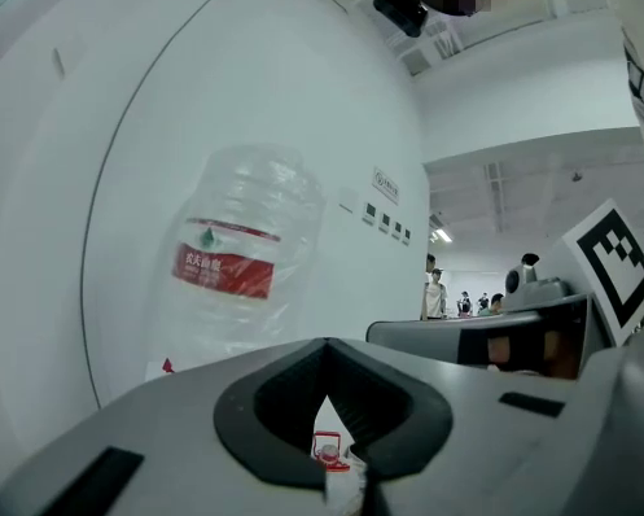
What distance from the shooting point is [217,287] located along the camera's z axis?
0.26 metres

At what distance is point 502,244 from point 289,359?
6.62m

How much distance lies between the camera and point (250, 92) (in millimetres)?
452

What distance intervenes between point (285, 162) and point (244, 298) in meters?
0.23

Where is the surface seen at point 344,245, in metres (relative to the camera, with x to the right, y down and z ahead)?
(0.085, -0.048, 0.753)

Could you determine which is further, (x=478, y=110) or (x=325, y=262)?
(x=478, y=110)

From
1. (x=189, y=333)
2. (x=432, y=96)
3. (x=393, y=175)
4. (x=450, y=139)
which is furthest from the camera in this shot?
(x=432, y=96)

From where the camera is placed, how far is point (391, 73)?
1038 millimetres

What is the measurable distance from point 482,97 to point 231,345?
215.7cm

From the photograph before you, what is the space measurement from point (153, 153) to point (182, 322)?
37.2 cm

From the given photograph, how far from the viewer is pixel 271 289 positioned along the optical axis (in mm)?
294

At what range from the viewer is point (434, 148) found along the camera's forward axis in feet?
4.30

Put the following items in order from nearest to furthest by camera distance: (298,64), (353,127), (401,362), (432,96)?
1. (401,362)
2. (298,64)
3. (353,127)
4. (432,96)

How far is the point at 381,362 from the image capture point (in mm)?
79

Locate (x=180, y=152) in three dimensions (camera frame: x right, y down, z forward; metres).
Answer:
(-0.331, -0.242, 0.363)

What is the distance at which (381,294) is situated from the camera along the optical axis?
95.5 centimetres

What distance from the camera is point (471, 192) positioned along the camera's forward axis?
313.2 cm

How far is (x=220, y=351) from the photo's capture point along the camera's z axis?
0.26 m

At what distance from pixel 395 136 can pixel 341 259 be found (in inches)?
34.49

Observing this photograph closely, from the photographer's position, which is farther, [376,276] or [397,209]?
[397,209]

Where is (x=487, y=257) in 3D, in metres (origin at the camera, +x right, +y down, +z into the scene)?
(4.707, 0.041, 4.581)

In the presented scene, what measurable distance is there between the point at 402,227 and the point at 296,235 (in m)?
0.92

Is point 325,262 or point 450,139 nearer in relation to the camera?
point 325,262
